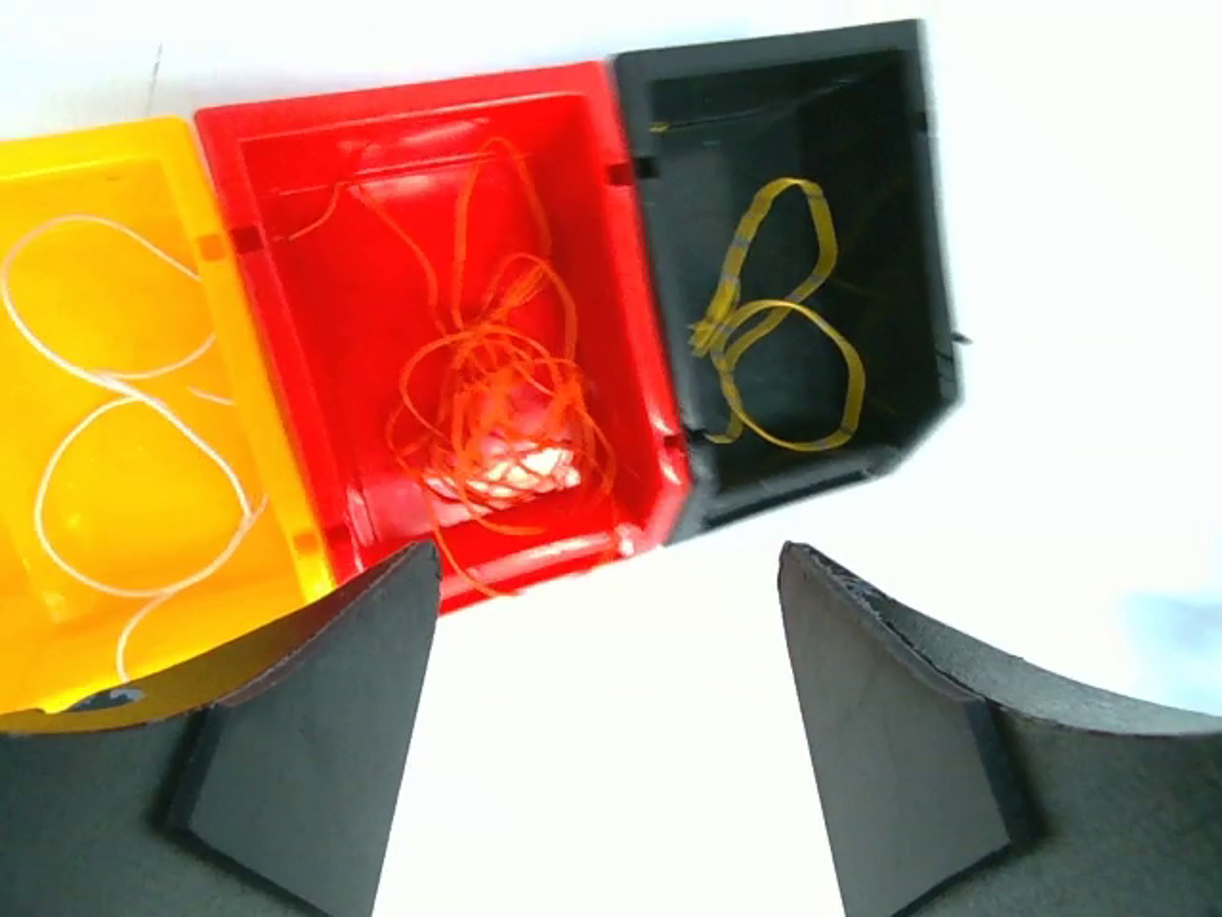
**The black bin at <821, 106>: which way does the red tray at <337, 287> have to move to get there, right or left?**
right

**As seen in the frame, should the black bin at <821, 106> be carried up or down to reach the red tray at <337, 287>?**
down

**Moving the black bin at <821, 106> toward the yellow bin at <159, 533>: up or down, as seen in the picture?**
down

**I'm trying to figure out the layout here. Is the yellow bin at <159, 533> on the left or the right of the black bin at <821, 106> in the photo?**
left

